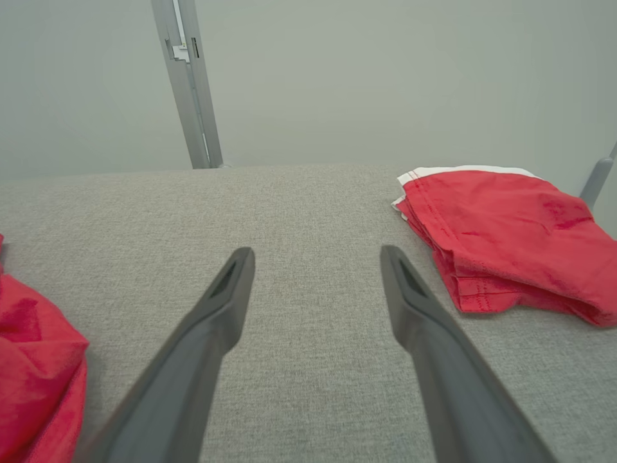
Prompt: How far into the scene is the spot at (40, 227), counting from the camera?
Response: 302 mm

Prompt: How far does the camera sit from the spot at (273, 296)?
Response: 229 mm

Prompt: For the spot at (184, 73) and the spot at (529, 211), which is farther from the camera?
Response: The spot at (184, 73)

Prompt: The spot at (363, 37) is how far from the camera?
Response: 605 mm

